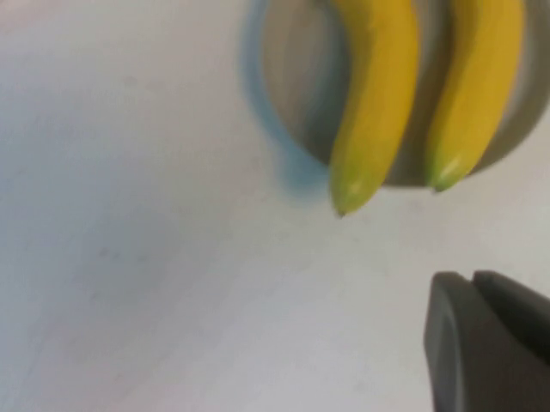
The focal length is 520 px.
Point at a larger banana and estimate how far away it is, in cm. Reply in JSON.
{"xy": [487, 25], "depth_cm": 30.1}
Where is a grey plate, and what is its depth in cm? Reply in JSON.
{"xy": [304, 53], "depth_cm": 34.2}
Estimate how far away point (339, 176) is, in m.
0.287
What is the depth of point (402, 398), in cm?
29.5
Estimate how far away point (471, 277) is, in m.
0.311
